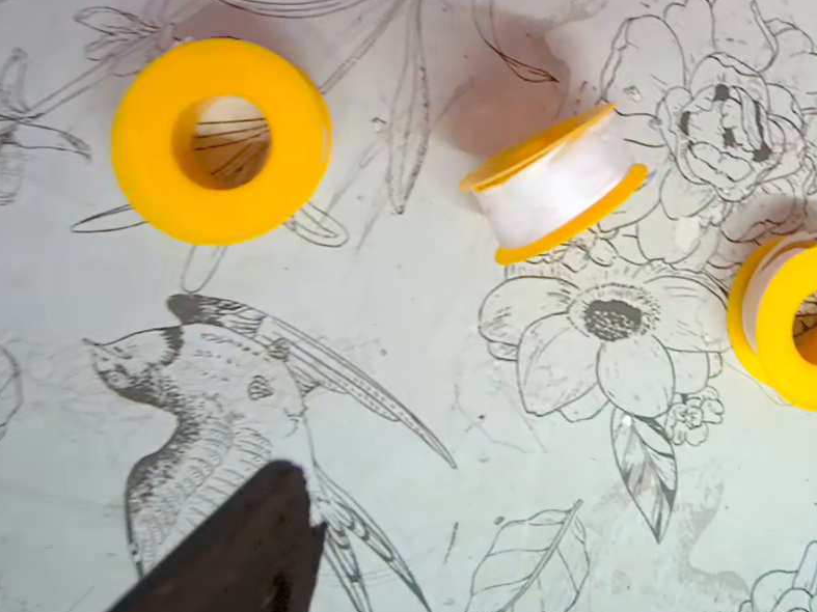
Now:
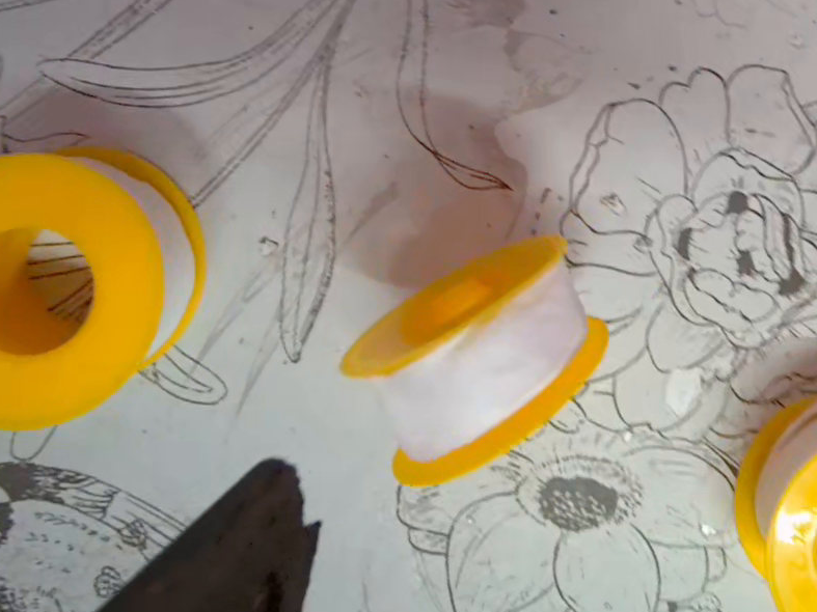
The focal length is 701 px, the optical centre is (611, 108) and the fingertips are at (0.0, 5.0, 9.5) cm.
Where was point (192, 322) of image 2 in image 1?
[322, 182]
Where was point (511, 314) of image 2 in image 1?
[588, 138]
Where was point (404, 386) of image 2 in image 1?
[510, 192]
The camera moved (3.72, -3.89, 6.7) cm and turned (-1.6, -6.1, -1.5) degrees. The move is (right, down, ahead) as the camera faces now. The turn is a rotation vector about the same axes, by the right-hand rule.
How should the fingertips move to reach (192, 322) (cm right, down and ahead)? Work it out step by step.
In image 1: (322, 182)
Lens distortion: small
Without the rotation = (322, 182) rotated by (1.6, 6.1, 1.5) degrees = (405, 154)
Disparity in x = 405 − 192 = 213 px
Pixels from centre = 405 − 611 = -206 px
Depth = (focal length × move right − pixels from centre × move ahead) ÷ disparity = (701 × 3.72 − (-206) × 6.7) ÷ 213 = (2607.72 − (-1380.2)) ÷ 213 = 3987.92 ÷ 213 = 18.7 cm
Right of the camera ≈ -11.1 cm
Down from the camera ≈ 5.3 cm
Offset = (right, down, depth) − fingertips = (-11.1, 5.3, 18.7) − (0.0, 5.0, 9.5) = (-11.1, 0.3, 9.2) cm
Between the fingers? no
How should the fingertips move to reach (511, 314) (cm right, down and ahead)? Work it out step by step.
In image 1: (588, 138)
Lens distortion: small
Without the rotation = (588, 138) rotated by (1.6, 6.1, 1.5) degrees = (662, 119)
Disparity in y = 119 − 314 = -195 px
Pixels from centre = 119 − 108 = 11 px
Depth = (focal length × move down − pixels from centre × move ahead) ÷ disparity = (701 × (-3.89) − 11 × 6.7) ÷ (-195) = (-2726.89 − 73.7) ÷ (-195) = -2800.59 ÷ (-195) = 14.4 cm
Right of the camera ≈ -2.1 cm
Down from the camera ≈ 4.0 cm
Offset = (right, down, depth) − fingertips = (-2.1, 4.0, 14.4) − (0.0, 5.0, 9.5) = (-2.1, -1.0, 4.9) cm
Between the fingers? no
